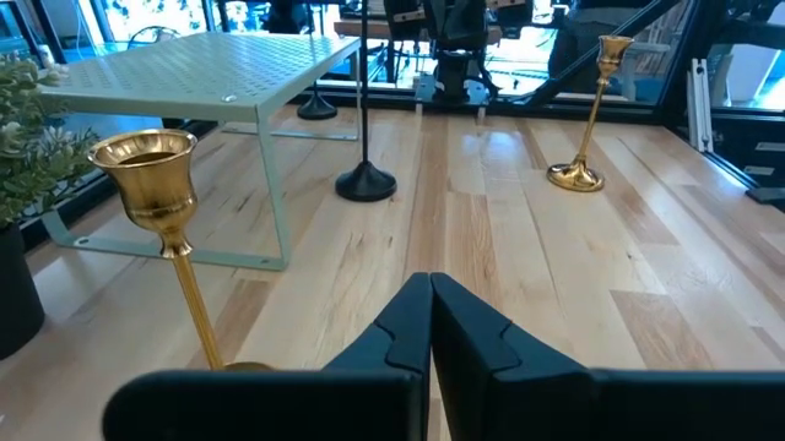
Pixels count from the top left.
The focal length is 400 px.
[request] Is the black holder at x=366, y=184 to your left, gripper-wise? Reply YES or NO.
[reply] YES.
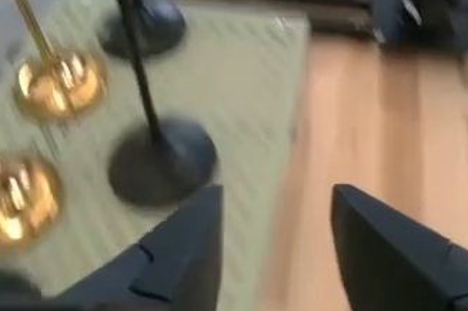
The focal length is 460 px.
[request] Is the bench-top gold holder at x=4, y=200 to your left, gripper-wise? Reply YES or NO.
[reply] YES.
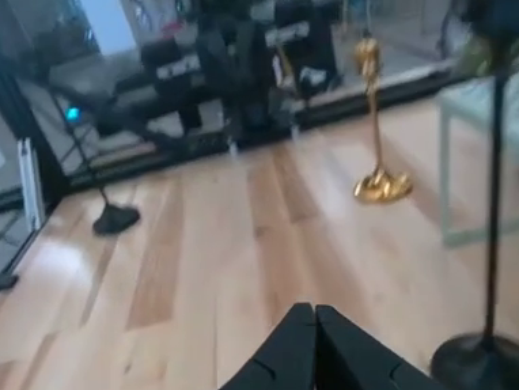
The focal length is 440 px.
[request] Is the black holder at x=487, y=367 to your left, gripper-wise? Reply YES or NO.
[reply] NO.
